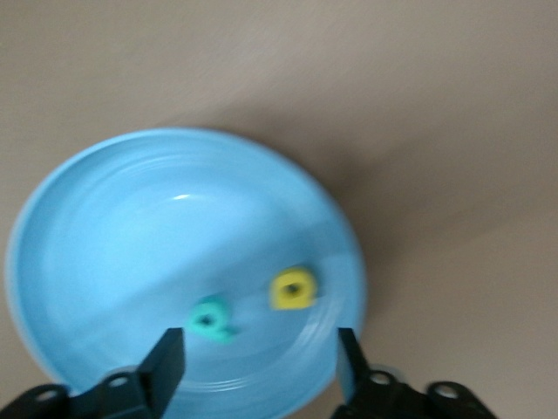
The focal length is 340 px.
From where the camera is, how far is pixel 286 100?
183 mm

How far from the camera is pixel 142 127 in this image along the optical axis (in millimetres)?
187

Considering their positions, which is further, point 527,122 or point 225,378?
point 225,378

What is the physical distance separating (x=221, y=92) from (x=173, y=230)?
0.276 ft

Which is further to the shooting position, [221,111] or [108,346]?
[108,346]

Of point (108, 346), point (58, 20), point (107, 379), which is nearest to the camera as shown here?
point (107, 379)

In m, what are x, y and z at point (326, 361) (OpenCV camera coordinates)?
(0.028, 0.093, 0.210)

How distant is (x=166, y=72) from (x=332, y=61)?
0.088m

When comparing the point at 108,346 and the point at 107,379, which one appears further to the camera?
the point at 108,346

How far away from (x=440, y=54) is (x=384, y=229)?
0.100 metres

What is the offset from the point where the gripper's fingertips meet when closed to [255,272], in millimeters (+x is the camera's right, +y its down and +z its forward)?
(-5, -26, 43)

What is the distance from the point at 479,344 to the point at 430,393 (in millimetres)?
161

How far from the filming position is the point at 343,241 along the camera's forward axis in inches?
7.26

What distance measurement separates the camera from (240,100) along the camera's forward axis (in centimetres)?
18.2

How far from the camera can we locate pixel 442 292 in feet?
0.716

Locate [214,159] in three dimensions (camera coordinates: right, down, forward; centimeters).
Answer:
(-3.6, -2.9, 18.1)

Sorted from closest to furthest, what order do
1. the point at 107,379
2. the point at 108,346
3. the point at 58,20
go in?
the point at 107,379
the point at 58,20
the point at 108,346

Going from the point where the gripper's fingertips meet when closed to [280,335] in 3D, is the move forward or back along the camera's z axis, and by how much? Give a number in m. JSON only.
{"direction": "forward", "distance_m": 0.055}

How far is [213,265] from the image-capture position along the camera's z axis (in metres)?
0.206

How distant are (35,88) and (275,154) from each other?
133 mm

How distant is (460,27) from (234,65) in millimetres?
119

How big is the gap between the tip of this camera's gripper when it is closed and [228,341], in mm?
64

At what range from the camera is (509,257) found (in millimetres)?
212

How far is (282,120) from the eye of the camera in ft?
0.610

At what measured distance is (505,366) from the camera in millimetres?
236

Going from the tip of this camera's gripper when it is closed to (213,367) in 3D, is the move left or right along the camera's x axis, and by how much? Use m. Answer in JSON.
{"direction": "left", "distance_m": 0.036}

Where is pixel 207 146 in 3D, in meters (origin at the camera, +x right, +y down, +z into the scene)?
(-0.038, -0.034, 0.174)
